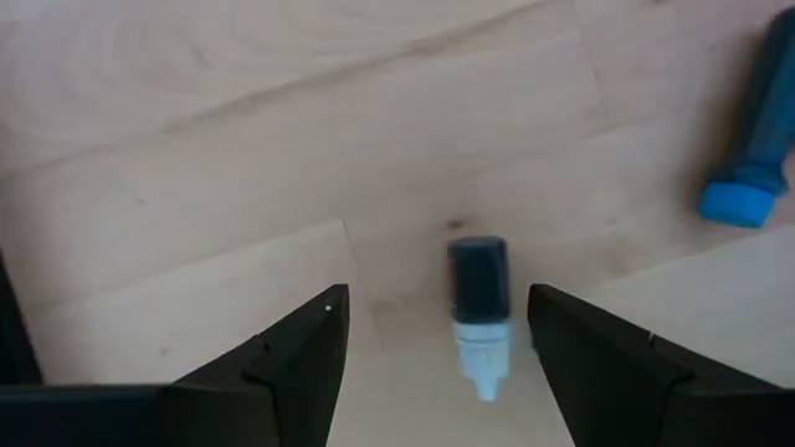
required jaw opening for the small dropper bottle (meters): 0.016
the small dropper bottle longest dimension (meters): 0.052
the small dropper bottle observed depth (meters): 0.119
